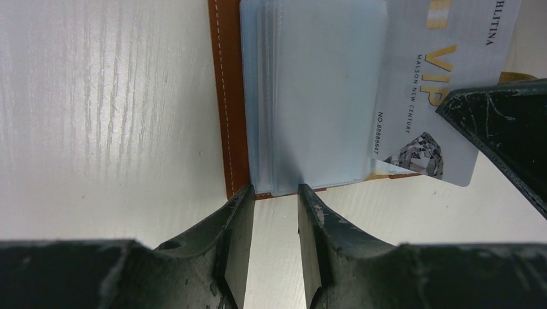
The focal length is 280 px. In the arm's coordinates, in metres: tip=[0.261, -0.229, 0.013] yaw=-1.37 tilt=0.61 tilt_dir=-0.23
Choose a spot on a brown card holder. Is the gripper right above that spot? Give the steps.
Brown card holder: pixel (230, 121)
Going straight down, the gripper lands at: (274, 190)
Error right in the picture ≈ -0.020 m
Error up in the picture ≈ 0.038 m
Picture right, in the arm's axes = (cos(yaw), sin(yaw)) = (cos(-1.37), sin(-1.37)) = (0.199, -0.980)
Picture up, in the arm's axes = (-sin(yaw), cos(yaw)) = (0.980, 0.199)
Move = error right × picture right + error up × picture up = -0.020 × (0.199, -0.980) + 0.038 × (0.980, 0.199) = (0.033, 0.027) m
Target = tip + move = (0.261, -0.229) + (0.033, 0.027) = (0.294, -0.202) m
Distance to move = √(0.033² + 0.027²) = 0.043 m
Lined up (within 0.02 m)? 0.043 ≥ 0.02, so no
